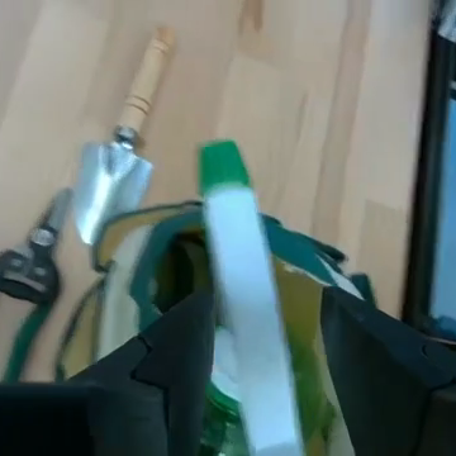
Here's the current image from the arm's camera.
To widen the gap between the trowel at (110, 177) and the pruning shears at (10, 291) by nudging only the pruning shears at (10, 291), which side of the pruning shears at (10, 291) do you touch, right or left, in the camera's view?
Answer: Right
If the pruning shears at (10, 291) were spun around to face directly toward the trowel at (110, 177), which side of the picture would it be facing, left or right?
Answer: Right
